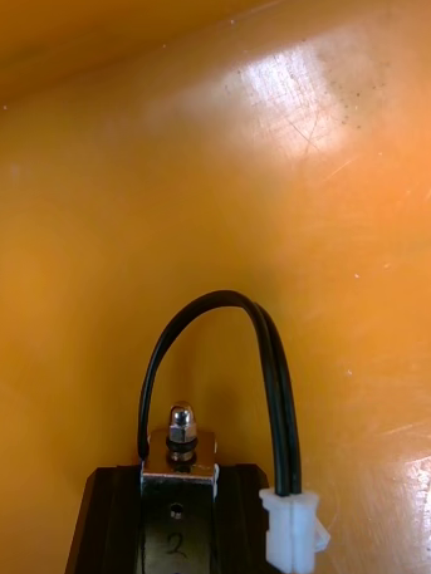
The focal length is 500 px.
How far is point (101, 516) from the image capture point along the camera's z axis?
8.6 centimetres

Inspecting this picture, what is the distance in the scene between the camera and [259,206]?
0.09 m

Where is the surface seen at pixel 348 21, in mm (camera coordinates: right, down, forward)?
(24, -47, 86)

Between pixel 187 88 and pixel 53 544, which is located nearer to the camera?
pixel 187 88

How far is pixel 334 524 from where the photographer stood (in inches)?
4.25

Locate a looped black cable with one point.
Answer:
(273,387)

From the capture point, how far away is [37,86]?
0.271 feet

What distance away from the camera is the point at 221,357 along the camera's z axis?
99 millimetres

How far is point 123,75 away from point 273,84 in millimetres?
27

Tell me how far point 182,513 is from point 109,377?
0.03m

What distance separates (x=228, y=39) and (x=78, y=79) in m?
0.03

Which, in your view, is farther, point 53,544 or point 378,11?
point 53,544

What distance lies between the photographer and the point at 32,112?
8.7 cm

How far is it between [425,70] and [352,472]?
0.258ft

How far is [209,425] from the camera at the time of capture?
0.10m

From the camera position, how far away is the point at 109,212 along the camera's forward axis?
0.09m

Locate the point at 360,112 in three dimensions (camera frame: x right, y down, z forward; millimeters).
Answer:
(26, -32, 89)
